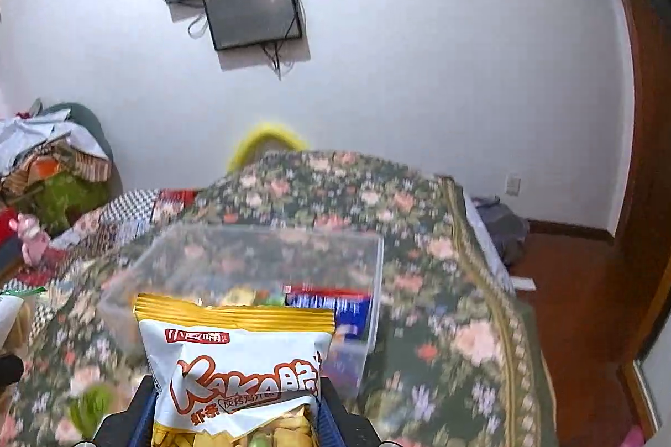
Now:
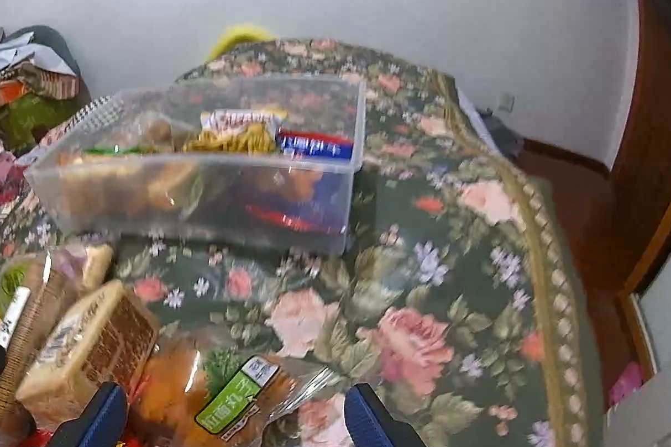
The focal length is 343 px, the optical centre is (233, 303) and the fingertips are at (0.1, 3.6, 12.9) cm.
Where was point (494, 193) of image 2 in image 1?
[483, 333]
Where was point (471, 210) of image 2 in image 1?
[460, 354]
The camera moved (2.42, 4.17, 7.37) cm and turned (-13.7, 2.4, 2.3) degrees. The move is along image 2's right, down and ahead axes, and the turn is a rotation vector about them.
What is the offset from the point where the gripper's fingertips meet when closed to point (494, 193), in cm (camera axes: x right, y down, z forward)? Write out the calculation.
Same point in image 1: (483, 333)
Lens distortion: too large to triangulate
Depth ≈ 20.2 cm
Right of the camera ≈ 20.7 cm
Down from the camera ≈ -8.7 cm
From the fingertips = (right, down, depth) − fingertips = (20.7, -8.7, 20.2) − (0.1, 3.6, 12.9) = (20.6, -12.3, 7.3) cm
Between the fingers? no
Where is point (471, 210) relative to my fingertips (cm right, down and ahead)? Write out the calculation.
Same point in image 1: (460, 354)
Lens distortion: too large to triangulate
Depth ≈ 19.8 cm
Right of the camera ≈ 17.2 cm
Down from the camera ≈ -6.7 cm
From the fingertips = (right, down, depth) − fingertips = (17.2, -6.7, 19.8) − (0.1, 3.6, 12.9) = (17.1, -10.3, 6.9) cm
Between the fingers? no
